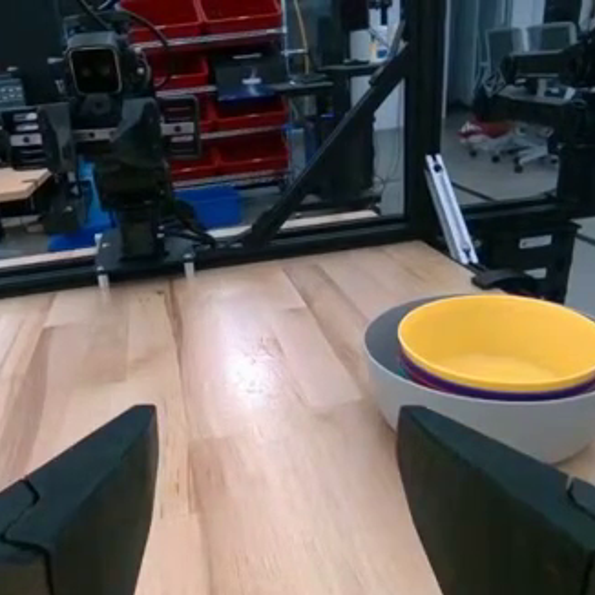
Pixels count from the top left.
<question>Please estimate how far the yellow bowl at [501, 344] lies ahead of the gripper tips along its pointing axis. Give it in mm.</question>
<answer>about 276 millimetres</answer>
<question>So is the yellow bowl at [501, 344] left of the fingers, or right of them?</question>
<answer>right</answer>
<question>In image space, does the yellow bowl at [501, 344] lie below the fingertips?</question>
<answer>no</answer>
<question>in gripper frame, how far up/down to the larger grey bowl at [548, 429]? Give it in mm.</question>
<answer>down: 102 millimetres</answer>
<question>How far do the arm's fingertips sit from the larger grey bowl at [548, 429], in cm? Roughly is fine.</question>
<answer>about 27 centimetres</answer>
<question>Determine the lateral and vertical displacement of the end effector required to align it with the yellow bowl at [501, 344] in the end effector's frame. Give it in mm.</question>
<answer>right: 173 millimetres; down: 87 millimetres</answer>
